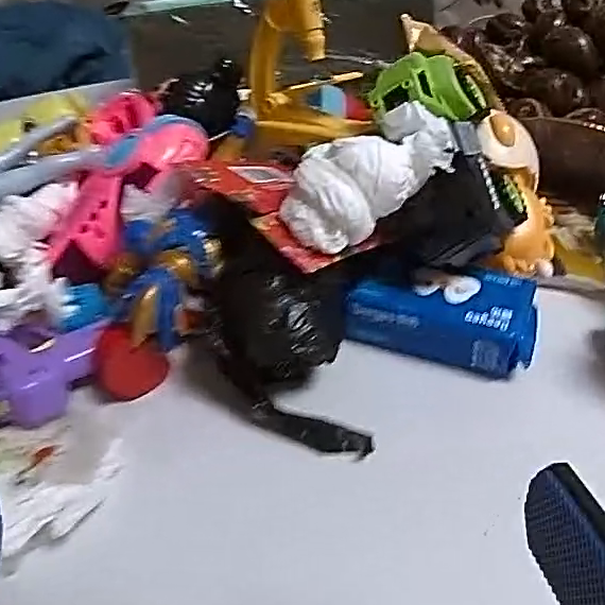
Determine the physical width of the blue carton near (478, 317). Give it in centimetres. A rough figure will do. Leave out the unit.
4
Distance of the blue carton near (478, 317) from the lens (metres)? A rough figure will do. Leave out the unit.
0.26
